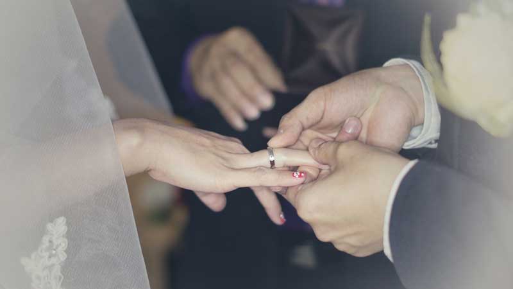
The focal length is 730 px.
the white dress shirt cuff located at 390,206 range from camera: 60.6 cm.
